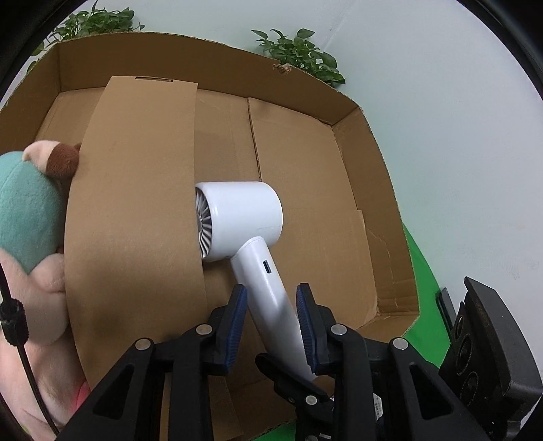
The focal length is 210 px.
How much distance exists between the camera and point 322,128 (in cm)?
30.7

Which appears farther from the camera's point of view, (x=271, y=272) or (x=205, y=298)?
(x=271, y=272)

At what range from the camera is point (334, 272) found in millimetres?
236

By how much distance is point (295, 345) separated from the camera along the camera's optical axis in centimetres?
12.6

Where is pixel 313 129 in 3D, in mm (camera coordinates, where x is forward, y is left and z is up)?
(292, -65, 163)

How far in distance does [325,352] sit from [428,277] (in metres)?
0.58

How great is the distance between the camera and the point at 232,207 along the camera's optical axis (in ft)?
0.42

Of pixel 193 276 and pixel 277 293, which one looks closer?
pixel 193 276

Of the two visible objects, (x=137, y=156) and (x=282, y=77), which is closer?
(x=137, y=156)

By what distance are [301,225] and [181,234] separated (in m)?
0.15

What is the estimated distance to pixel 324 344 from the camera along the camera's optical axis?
0.07 m

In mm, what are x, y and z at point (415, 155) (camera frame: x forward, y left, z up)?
(521, -460, 253)

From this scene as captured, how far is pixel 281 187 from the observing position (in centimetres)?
22.7

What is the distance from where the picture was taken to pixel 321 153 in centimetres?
28.5

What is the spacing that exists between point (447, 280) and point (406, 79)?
0.69m

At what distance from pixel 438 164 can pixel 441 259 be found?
29.2 cm

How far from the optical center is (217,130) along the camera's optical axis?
20.2 centimetres

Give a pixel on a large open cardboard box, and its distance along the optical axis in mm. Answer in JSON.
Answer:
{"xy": [373, 204], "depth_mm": 286}

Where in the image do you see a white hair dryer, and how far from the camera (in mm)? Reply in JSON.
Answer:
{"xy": [244, 217], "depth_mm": 131}

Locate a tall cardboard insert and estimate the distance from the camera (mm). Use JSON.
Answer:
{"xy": [136, 221], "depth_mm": 88}
